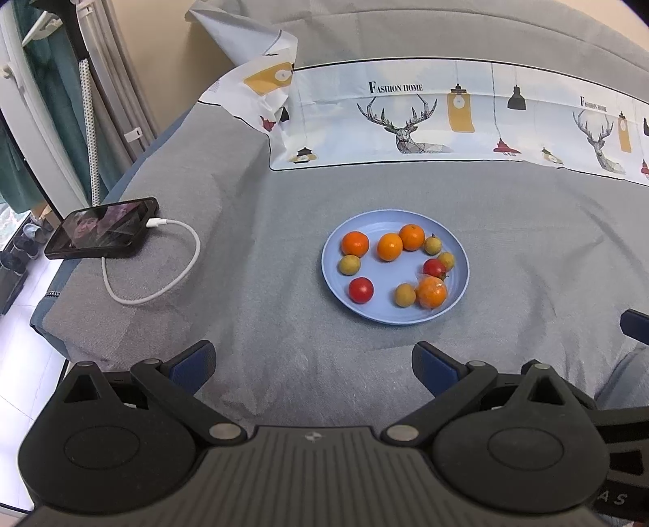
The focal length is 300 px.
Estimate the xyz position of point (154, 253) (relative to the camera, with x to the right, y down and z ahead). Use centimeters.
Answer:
(-16.0, -1.7, 26.8)

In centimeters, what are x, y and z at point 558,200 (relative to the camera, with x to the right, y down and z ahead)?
(48.6, -14.2, 44.8)

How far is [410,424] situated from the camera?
0.206 ft

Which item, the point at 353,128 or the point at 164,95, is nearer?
the point at 353,128

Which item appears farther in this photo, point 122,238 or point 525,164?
point 525,164

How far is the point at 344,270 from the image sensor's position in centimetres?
39.4

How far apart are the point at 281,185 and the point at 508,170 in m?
0.480

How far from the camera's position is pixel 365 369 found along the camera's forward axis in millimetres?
316

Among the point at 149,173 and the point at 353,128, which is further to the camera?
the point at 353,128

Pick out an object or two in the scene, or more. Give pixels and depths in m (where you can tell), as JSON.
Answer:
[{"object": "black phone", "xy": [102, 228], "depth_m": 0.264}, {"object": "blue plate", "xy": [373, 312], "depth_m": 0.359}, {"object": "bed", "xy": [527, 227], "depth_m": 0.418}, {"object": "white printed cloth", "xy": [446, 118], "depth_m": 0.612}, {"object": "white charging cable", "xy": [165, 289]}]

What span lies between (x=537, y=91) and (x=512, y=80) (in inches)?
3.17

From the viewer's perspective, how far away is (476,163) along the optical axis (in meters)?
0.546

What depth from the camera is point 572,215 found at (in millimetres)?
418

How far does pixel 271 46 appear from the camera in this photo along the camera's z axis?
0.515m

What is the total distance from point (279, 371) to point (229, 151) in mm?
330

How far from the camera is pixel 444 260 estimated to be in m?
0.378

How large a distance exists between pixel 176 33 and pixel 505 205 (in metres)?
0.993

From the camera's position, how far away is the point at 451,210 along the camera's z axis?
46.7cm
